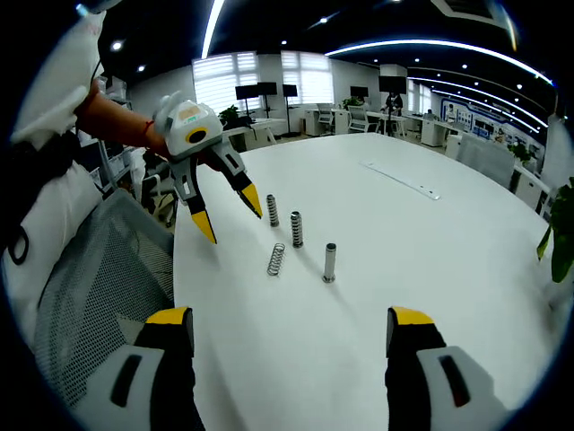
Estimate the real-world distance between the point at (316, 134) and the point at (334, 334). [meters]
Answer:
4.882 meters.
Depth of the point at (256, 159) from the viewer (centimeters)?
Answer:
72.5 centimeters.
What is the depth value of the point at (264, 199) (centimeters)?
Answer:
43.7 centimeters.
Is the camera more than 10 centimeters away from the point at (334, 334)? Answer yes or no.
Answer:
Yes.
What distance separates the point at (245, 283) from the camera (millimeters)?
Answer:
248 millimeters.
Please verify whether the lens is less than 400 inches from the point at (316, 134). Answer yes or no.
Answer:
Yes.
